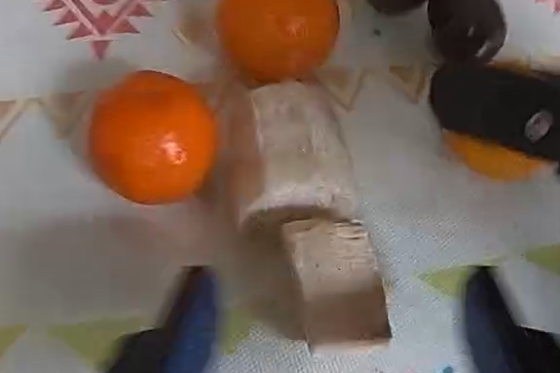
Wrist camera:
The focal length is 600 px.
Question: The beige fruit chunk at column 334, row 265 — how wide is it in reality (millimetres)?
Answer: About 16 millimetres.

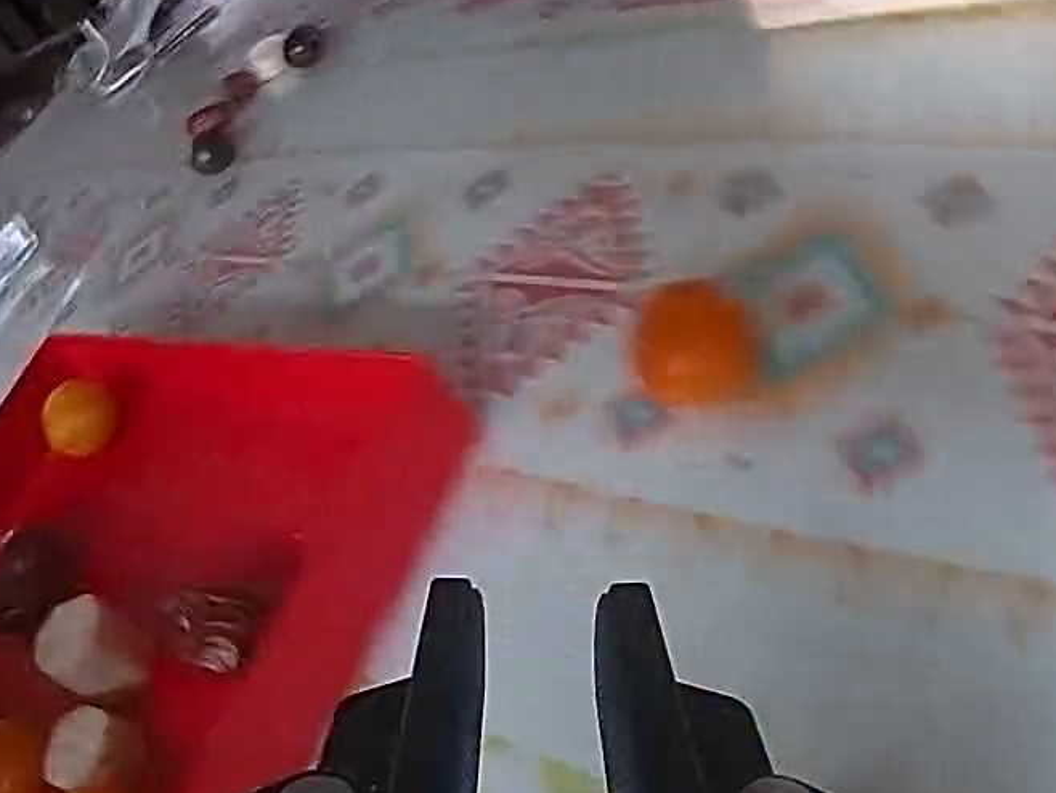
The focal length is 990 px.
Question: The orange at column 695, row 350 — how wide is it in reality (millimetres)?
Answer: About 34 millimetres.

